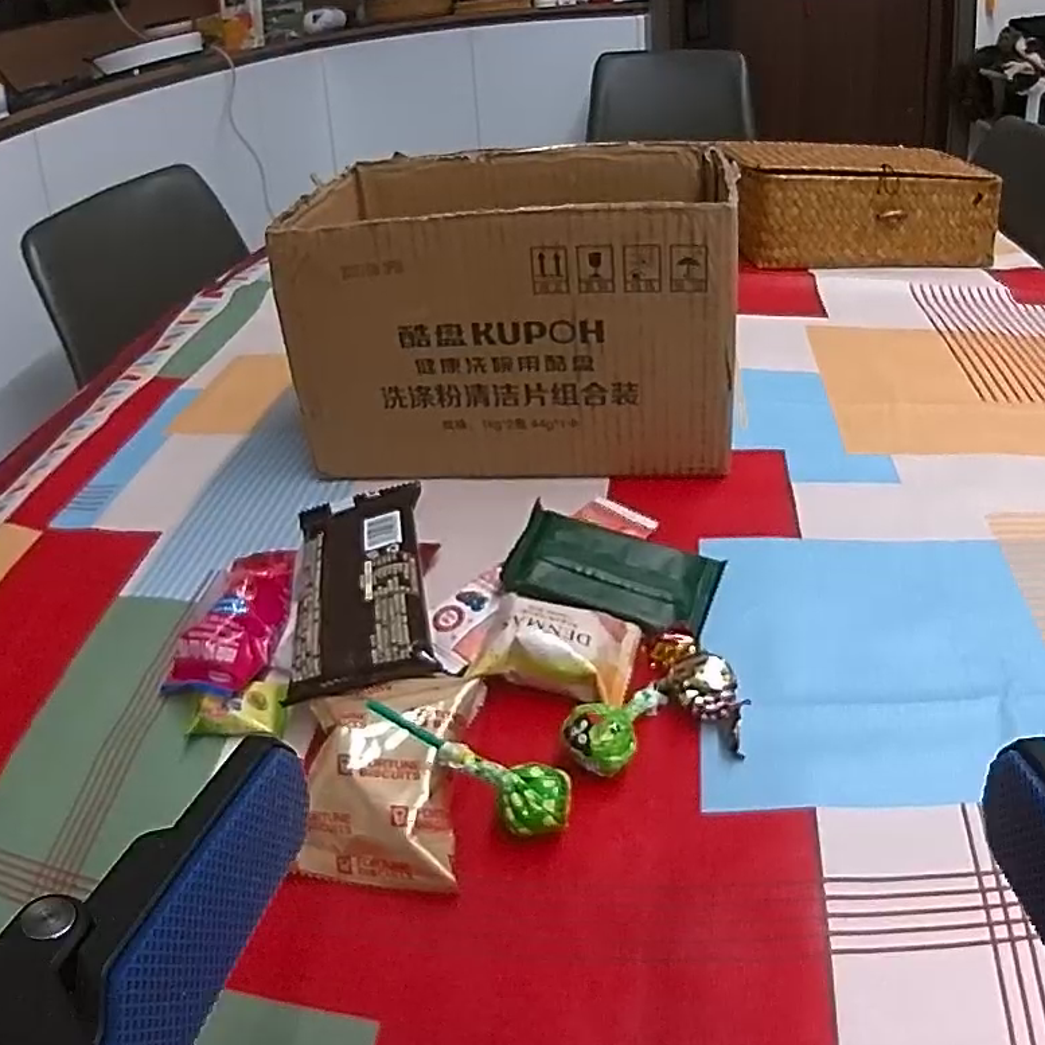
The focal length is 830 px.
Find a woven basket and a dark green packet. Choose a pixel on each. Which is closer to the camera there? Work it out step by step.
Woven basket: at (808, 203), depth: about 69.6 cm
Dark green packet: at (562, 562), depth: about 35.3 cm
Compare the depths: 35.3 < 69.6
Closer: dark green packet
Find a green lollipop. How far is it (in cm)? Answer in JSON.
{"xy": [533, 792], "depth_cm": 25.2}
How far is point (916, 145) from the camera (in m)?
2.456
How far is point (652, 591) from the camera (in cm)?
35.0
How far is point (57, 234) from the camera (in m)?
0.815
